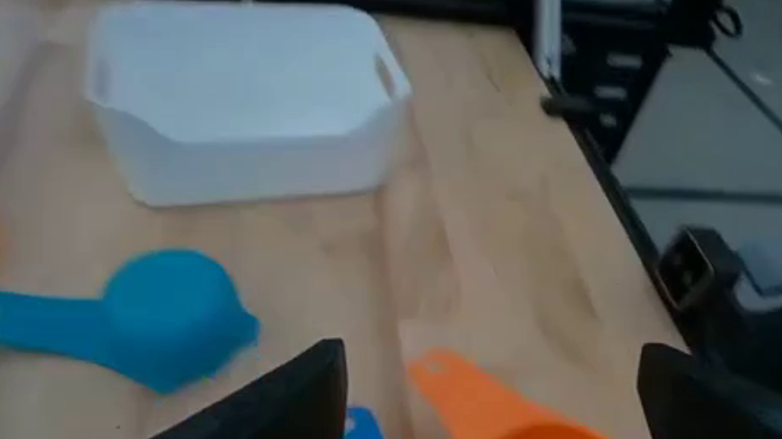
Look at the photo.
To keep clear of the handle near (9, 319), which way should the gripper head, right or left, from the camera's view?
right

Is the handle lost if only the left half of the frame is kept?
no

